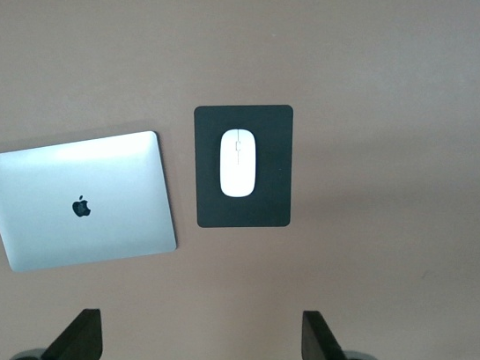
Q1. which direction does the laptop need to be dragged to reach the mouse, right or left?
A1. right

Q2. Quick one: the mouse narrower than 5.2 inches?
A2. yep

